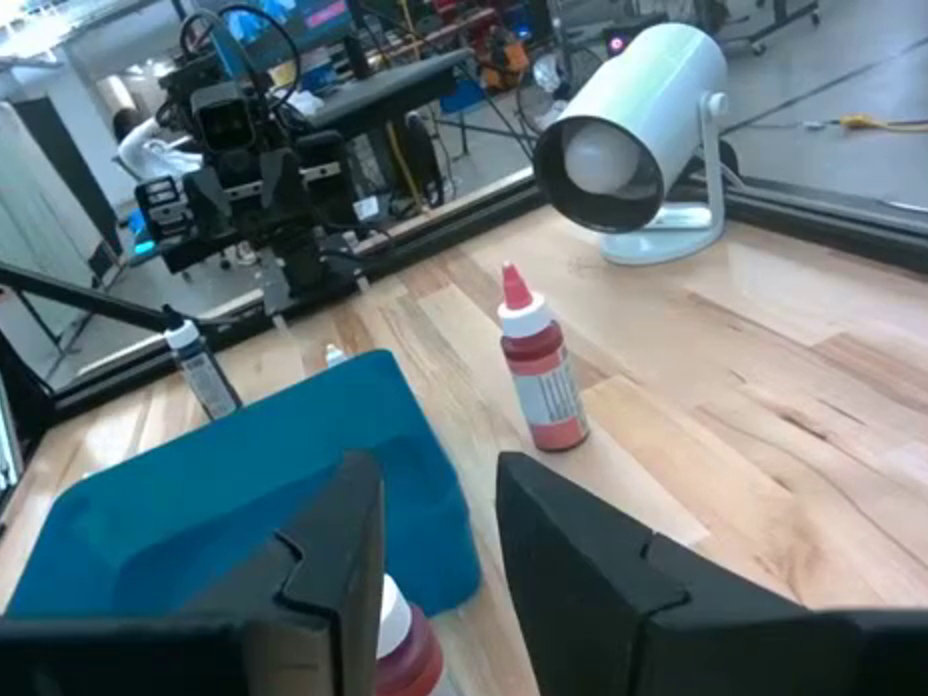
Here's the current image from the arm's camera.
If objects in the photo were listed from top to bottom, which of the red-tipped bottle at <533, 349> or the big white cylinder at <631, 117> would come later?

the red-tipped bottle

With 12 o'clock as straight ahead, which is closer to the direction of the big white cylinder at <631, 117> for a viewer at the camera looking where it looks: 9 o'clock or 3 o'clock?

3 o'clock

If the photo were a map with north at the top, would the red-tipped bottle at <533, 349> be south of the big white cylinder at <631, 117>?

yes

